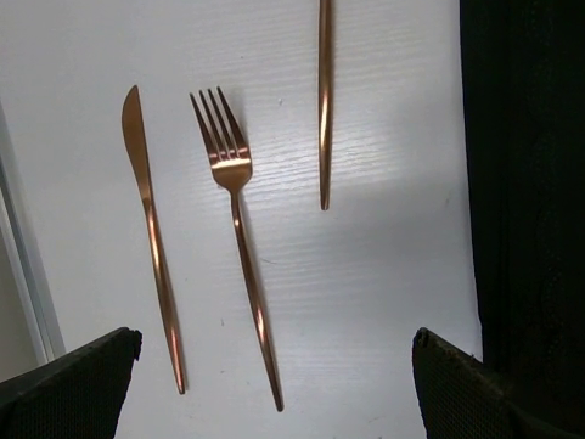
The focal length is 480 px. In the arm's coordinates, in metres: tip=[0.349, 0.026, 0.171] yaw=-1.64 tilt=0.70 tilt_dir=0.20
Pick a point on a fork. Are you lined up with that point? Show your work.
Fork: pixel (229, 151)
Where the gripper would land if it went straight down: (338, 257)
Gap right in the picture ≈ -0.068 m
Gap up in the picture ≈ 0.064 m
Picture right, in the arm's axes = (cos(yaw), sin(yaw)) = (cos(-1.64), sin(-1.64)) = (-0.069, -0.998)
Picture up, in the arm's axes = (-sin(yaw), cos(yaw)) = (0.998, -0.069)
Move = gap right · picture right + gap up · picture up = -0.068 · (-0.069, -0.998) + 0.064 · (0.998, -0.069) = (0.069, 0.063) m
New position = tip + move = (0.349, 0.026) + (0.069, 0.063) = (0.418, 0.089) m
Length of the move = √(0.069² + 0.063²) = 0.093 m
Lined up (within 0.02 m)? 0.093 ≥ 0.02, so no
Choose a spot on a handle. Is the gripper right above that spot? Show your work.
Handle: pixel (158, 257)
Where the gripper would land if it went straight down: (338, 257)
Gap right in the picture ≈ -0.123 m
Gap up in the picture ≈ -0.005 m
Picture right, in the arm's axes = (cos(yaw), sin(yaw)) = (cos(-1.64), sin(-1.64)) = (-0.069, -0.998)
Picture up, in the arm's axes = (-sin(yaw), cos(yaw)) = (0.998, -0.069)
Move = gap right · picture right + gap up · picture up = -0.123 · (-0.069, -0.998) + (-0.005) · (0.998, -0.069) = (0.003, 0.123) m
New position = tip + move = (0.349, 0.026) + (0.003, 0.123) = (0.352, 0.149) m
Length of the move = √(0.003² + 0.123²) = 0.123 m
Lined up (within 0.02 m)? 0.123 ≥ 0.02, so no
